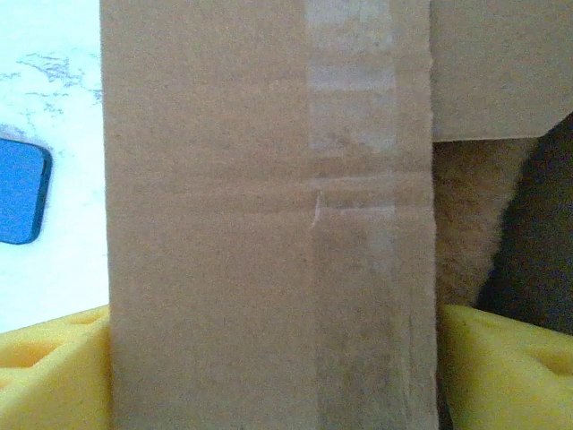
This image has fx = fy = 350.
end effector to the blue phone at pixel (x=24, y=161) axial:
15.6 cm
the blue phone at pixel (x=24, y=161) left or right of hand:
left
